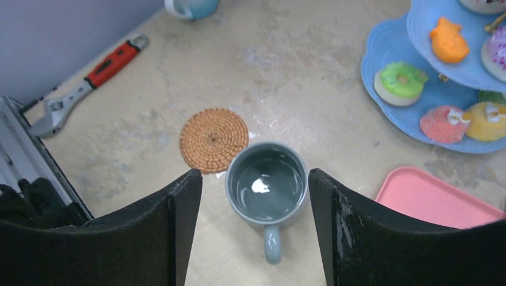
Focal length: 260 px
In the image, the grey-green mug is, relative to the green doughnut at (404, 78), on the left.
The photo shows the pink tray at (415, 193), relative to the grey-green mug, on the right.
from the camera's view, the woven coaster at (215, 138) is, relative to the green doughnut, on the left.
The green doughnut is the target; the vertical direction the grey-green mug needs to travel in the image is up.
